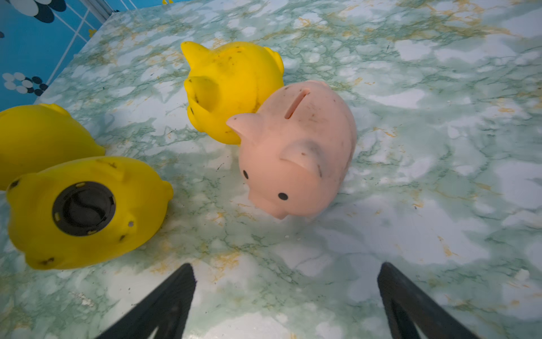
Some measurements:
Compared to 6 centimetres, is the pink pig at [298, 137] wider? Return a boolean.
True
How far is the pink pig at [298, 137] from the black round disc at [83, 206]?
approx 19.4 centimetres
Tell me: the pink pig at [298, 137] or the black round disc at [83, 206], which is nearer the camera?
Closer: the pink pig
